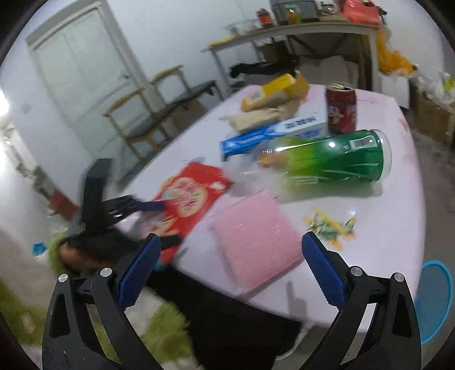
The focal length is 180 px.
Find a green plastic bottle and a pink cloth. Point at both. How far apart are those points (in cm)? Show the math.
Green plastic bottle: pixel (357, 156), depth ≈ 17.7 cm
Pink cloth: pixel (263, 249), depth ≈ 20.9 cm
Gap across the image ≈ 16.8 cm
Depth gap = 20.9 - 17.7 = 3.2 cm
Distance = √(gap across the image² + depth gap²) = √(16.8² + 3.2²) = 17.1 cm
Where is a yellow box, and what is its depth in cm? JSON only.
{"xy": [286, 88], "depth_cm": 29.7}
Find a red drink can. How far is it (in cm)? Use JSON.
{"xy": [340, 94], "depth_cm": 24.1}
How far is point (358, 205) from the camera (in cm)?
20.6
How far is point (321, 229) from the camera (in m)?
0.21
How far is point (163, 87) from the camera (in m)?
1.38
